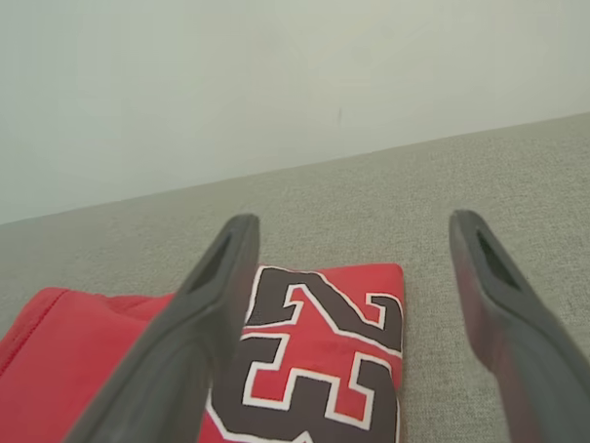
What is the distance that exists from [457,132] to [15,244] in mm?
520

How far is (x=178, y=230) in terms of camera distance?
0.425m

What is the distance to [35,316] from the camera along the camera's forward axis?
0.943 feet

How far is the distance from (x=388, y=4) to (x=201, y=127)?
0.303 meters

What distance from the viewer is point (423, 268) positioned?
273 millimetres

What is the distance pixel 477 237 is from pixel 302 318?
13.1 cm

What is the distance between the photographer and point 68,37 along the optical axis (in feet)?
2.216

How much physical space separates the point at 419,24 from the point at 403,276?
405mm

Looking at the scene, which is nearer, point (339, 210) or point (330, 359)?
point (330, 359)

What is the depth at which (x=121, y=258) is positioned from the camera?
0.409 meters

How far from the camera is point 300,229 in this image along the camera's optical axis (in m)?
0.357

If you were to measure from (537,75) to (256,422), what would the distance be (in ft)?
1.763

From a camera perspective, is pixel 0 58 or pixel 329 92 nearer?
pixel 329 92

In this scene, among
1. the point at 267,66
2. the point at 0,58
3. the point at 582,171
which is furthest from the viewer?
the point at 0,58

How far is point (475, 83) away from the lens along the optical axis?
56.7 cm

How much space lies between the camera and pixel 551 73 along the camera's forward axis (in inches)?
21.16

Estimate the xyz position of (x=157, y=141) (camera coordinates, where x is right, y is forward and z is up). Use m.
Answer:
(-0.191, 0.720, 0.114)

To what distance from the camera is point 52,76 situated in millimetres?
710

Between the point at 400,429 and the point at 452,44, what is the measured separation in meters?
0.490

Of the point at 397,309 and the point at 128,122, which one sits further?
the point at 128,122

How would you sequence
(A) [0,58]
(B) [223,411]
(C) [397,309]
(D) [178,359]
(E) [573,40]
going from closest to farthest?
(D) [178,359]
(B) [223,411]
(C) [397,309]
(E) [573,40]
(A) [0,58]

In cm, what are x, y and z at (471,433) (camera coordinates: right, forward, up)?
(7.1, 18.5, -8.6)

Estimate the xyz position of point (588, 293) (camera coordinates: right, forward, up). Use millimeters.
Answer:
(146, 217, -36)
